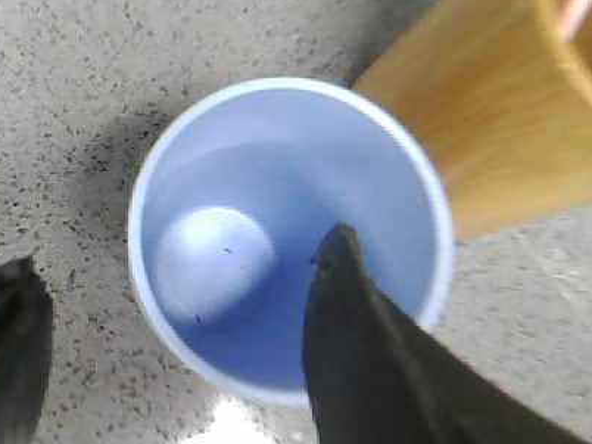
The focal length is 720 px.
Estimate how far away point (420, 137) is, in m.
0.22
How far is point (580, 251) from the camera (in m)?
0.29
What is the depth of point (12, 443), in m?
0.10
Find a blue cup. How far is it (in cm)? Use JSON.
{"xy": [273, 161], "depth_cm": 22.9}
